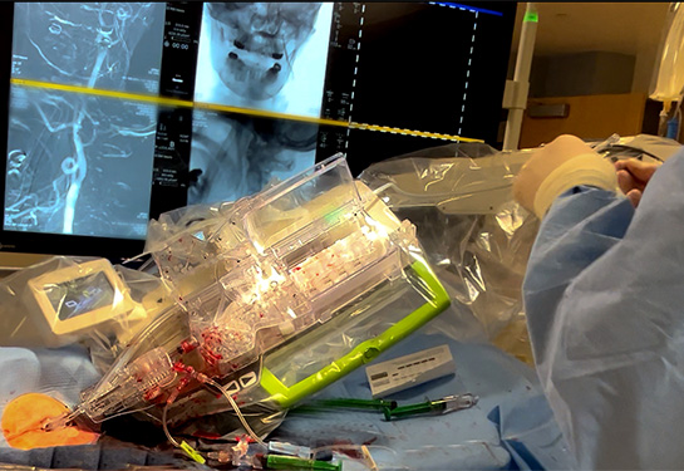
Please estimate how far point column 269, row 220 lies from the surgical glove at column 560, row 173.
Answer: 0.401 meters
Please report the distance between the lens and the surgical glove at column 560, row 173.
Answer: 1.136 meters
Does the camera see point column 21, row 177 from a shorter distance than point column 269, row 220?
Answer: No
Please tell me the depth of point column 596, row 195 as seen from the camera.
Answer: 1.077 meters
